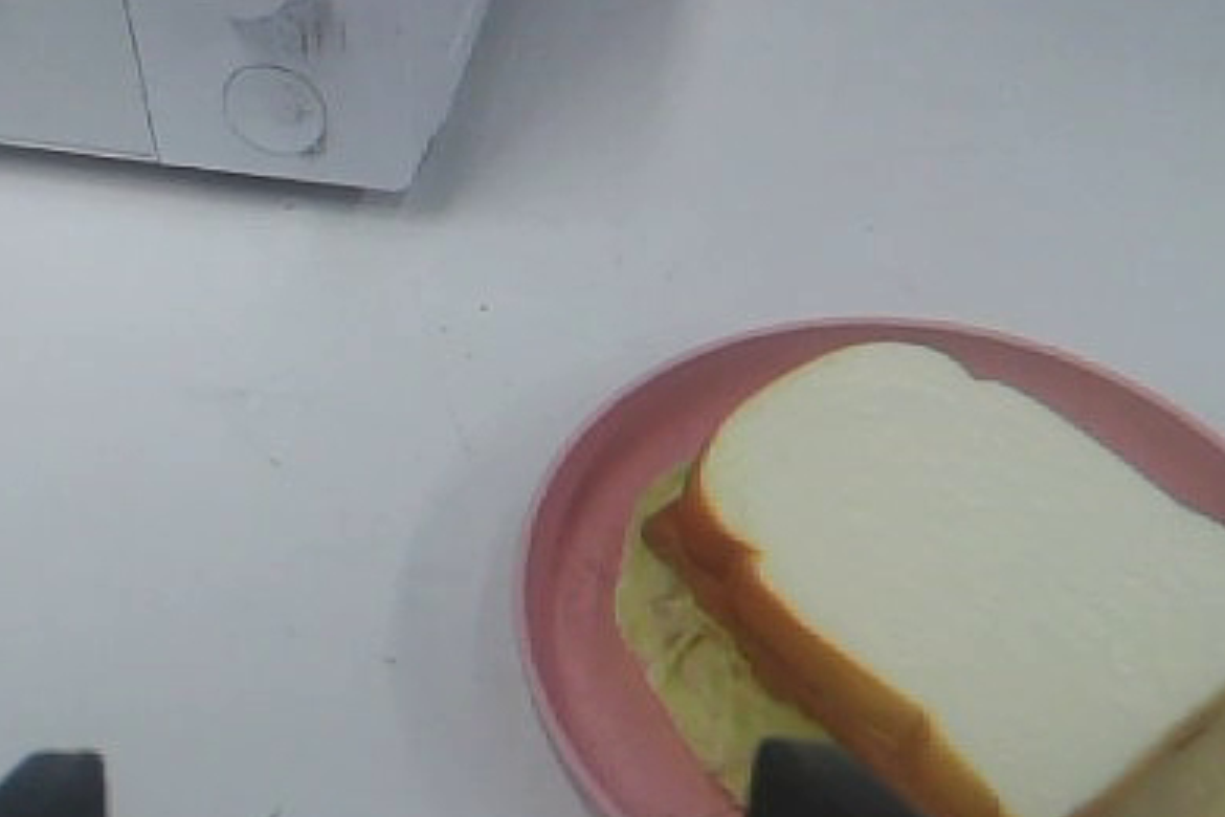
(1) If the image were rotated 180 degrees, which side would the round button at x=271, y=102 be on, right or left?
Options: left | right
Solution: right
(2) Say someone nudges the round button at x=271, y=102 straight toward the middle of the picture. Would it slide right or left?
Options: left | right
Solution: right
